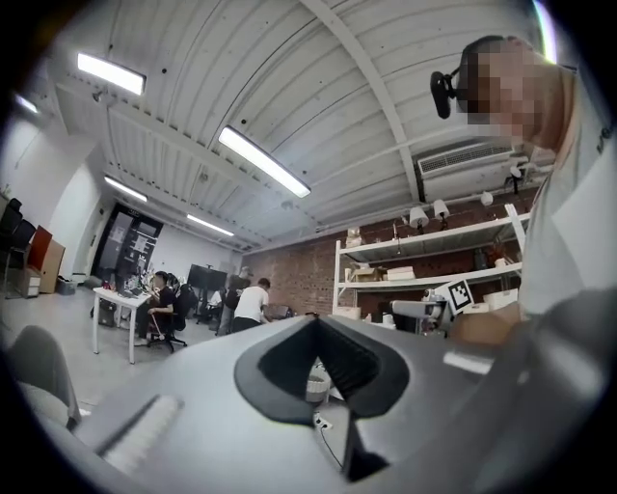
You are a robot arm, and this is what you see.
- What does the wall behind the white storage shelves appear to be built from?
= Reddish-brown brick
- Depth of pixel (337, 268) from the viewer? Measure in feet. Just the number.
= 6.0
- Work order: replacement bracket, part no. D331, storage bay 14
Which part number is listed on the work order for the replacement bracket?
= D331
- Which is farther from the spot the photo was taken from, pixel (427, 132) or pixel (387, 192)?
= pixel (387, 192)
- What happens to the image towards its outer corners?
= The corners fade to black, leaving a rounded fisheye view.
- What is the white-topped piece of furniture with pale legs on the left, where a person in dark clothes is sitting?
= A desk or table
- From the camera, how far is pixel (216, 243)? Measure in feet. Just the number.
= 15.0
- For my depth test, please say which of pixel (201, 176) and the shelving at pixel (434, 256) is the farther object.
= pixel (201, 176)
